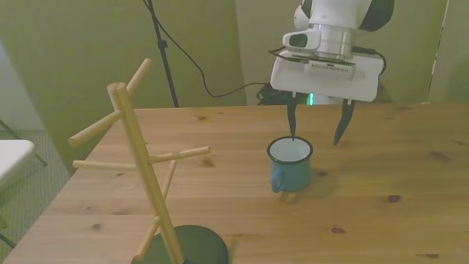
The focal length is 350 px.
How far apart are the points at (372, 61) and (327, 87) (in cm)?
9.2
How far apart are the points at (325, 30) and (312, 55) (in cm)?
5.3
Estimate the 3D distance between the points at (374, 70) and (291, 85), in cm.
15.4
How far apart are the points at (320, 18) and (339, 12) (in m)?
0.033
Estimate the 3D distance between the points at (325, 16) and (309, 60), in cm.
8.0
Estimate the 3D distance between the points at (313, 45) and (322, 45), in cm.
1.6
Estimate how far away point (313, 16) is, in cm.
61.8
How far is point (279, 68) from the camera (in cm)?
64.2
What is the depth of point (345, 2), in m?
0.585
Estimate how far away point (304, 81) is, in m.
0.650
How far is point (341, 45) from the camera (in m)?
0.606
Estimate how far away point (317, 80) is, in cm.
64.8
